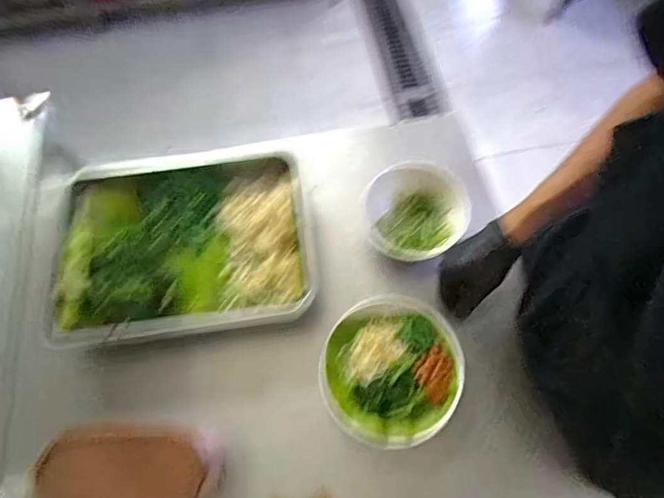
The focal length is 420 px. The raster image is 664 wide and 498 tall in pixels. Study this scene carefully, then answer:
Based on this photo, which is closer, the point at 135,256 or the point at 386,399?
the point at 386,399

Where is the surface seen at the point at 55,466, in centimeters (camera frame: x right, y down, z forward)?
(-28.7, 22.6, 44.3)

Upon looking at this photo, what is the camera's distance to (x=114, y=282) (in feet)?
2.095

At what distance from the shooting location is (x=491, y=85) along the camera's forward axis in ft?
6.448

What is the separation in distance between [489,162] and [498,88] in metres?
0.515

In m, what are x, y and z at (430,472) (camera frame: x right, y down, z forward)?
(0.138, 0.313, 0.580)

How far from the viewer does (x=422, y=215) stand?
2.242ft

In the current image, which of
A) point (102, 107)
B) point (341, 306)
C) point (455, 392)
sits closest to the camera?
point (455, 392)

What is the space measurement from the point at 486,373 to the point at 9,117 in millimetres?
989

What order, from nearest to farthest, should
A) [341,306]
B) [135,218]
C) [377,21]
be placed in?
[341,306], [135,218], [377,21]

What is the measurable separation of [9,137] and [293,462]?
0.825 metres

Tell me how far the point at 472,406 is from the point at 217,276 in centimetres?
43.8

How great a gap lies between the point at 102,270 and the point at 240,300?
0.215 metres

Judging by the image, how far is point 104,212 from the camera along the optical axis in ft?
2.216

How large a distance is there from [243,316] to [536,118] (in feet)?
6.485

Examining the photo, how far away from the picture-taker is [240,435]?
23.89 inches

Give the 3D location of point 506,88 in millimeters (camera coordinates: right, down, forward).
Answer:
(845, -776, 1993)

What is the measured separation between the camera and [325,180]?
2.429 ft

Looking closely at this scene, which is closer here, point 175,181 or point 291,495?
point 291,495

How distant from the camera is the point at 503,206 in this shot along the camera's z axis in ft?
5.758

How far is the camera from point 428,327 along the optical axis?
61.3 centimetres

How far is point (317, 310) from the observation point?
619 mm
